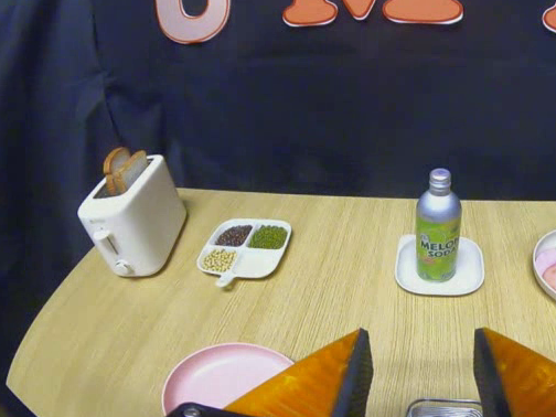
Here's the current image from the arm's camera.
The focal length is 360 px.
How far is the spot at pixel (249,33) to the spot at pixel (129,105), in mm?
About 485mm, straight-line.
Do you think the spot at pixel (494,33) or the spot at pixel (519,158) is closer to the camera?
The spot at pixel (494,33), by the look of it.
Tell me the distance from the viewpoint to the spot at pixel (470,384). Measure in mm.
The depth is 317mm.
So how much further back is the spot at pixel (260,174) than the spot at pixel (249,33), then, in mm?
Around 230mm, I think.
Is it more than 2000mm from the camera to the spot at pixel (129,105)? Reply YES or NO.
NO
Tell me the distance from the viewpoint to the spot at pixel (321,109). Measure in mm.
That's 714mm.
